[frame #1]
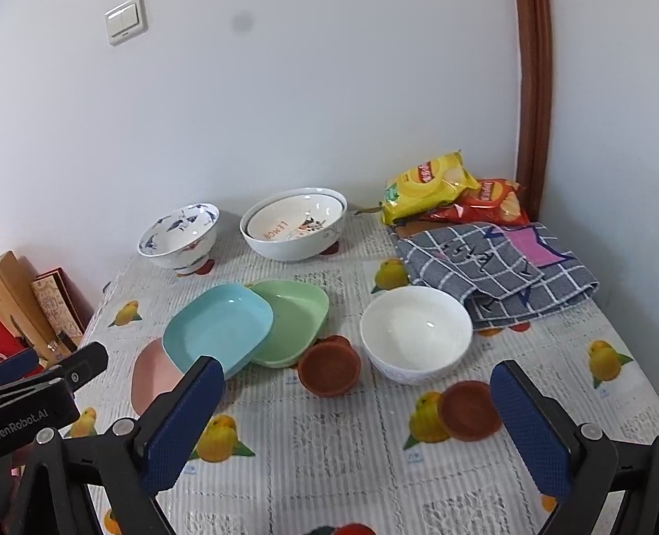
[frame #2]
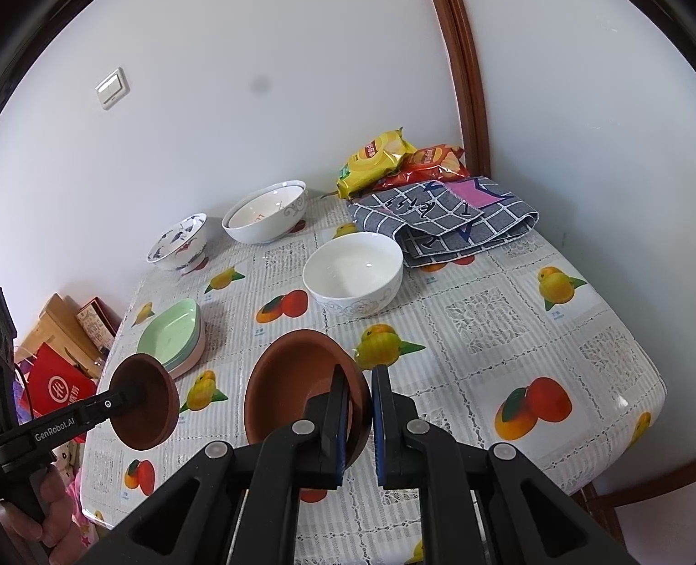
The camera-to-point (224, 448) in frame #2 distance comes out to 64 mm.
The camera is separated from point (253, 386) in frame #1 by 373 mm.
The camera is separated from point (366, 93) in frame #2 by 546 mm.
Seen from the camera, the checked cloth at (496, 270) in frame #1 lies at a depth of 422 mm.
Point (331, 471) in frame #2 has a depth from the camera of 63 mm.
